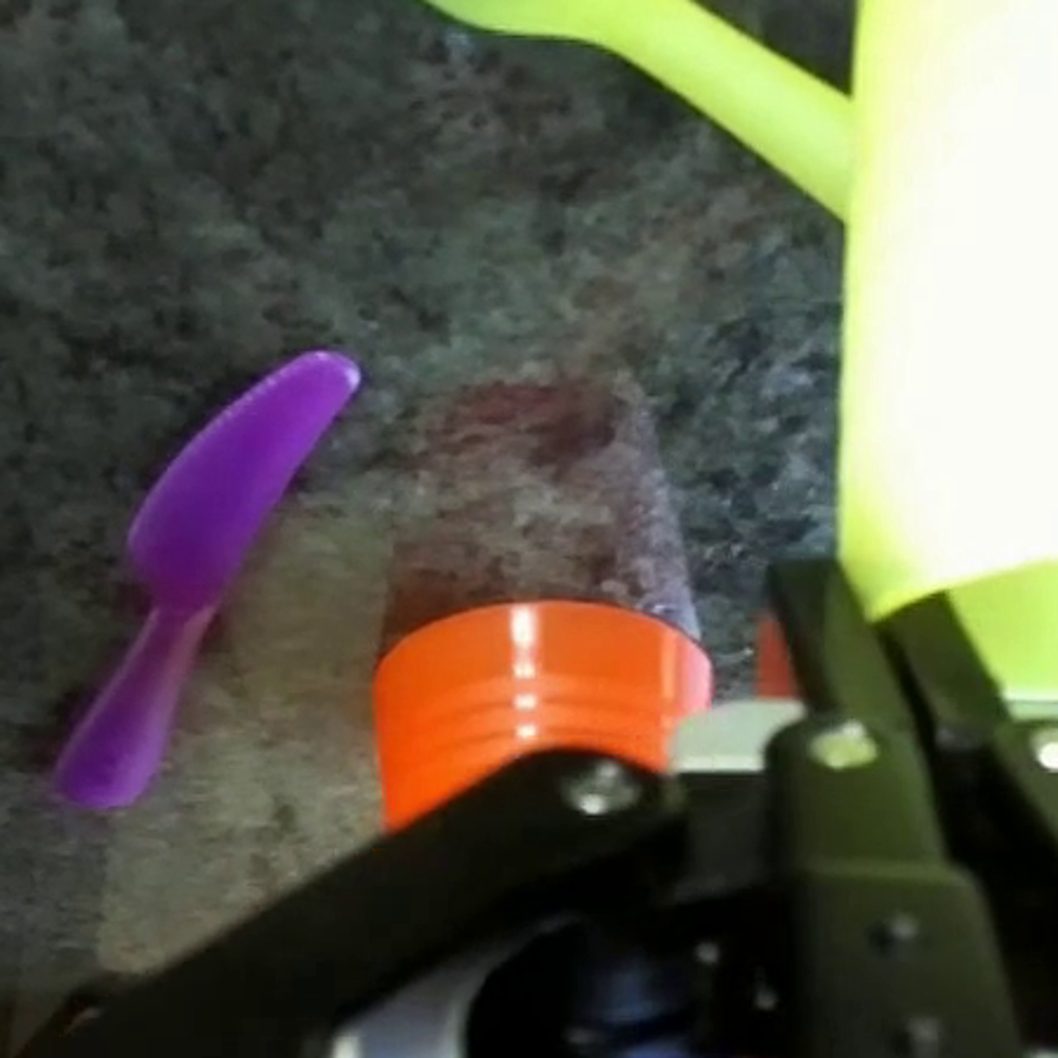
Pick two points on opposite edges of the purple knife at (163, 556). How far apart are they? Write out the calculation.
True size ≈ 2.3 cm
Edges: (127, 537), (228, 589)
Apparent size = √((228 - 127)² + (589 - 537)²) = 114 px
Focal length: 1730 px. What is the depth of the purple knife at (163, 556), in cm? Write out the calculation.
Distance = focal length × true size / apparent size = 1730 × 2.3 / 114 = 34.9 cm
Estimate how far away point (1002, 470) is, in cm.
14.6
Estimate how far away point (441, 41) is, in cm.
23.9
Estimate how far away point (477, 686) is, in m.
0.352
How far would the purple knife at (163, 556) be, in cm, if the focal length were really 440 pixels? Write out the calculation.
Distance = focal length × true size / apparent size = 440 × 2.3 / 114 = 8.9 cm
